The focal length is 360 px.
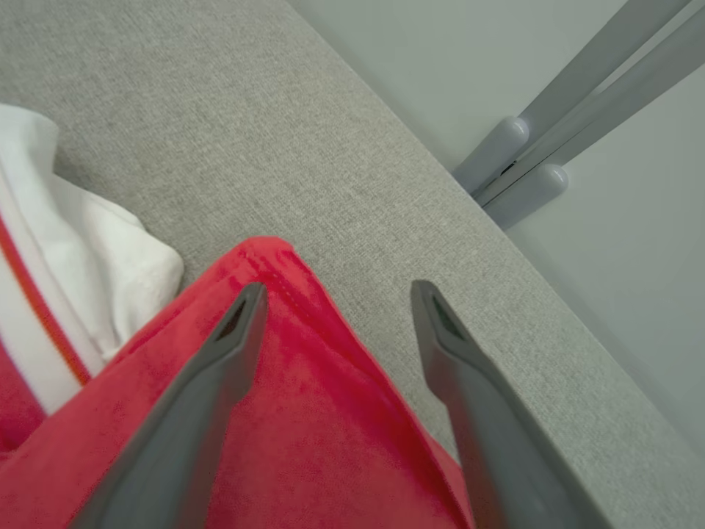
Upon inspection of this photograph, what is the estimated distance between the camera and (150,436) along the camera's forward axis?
0.200 feet

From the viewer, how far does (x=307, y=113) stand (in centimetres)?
21.0

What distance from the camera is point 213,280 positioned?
0.137 meters

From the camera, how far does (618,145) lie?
1.184 feet

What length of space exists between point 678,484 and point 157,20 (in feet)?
1.306

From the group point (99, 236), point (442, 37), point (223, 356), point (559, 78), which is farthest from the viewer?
point (442, 37)

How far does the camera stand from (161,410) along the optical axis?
0.066m

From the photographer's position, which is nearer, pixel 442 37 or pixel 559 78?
pixel 559 78

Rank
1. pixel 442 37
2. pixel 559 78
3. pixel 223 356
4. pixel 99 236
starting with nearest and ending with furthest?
pixel 223 356, pixel 99 236, pixel 559 78, pixel 442 37

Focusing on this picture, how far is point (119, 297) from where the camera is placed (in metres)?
0.125

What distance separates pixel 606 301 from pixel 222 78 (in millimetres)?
488

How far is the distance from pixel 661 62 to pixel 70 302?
438 millimetres

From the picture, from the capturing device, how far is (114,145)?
0.511 ft

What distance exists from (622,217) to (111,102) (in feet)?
1.519

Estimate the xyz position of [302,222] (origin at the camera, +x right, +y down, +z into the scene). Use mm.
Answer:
(-25, -21, 178)

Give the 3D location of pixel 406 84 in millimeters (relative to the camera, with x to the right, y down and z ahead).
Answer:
(73, -243, 493)

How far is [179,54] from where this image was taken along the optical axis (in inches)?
7.52

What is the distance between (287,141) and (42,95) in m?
0.117

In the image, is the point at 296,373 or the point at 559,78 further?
the point at 559,78

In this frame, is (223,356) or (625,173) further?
(625,173)

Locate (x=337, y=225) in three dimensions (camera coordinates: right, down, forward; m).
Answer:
(-0.008, -0.020, 0.186)

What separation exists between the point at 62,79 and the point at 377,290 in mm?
183

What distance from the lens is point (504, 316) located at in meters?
0.206
